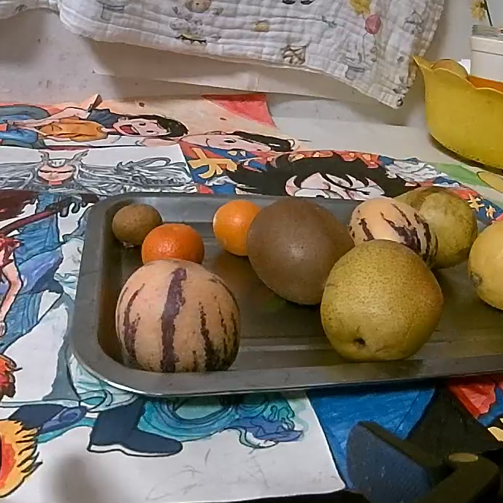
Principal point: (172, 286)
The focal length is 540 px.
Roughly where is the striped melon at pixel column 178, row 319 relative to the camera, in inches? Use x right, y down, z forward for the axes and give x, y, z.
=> (0.1, 0.4, 8.0)
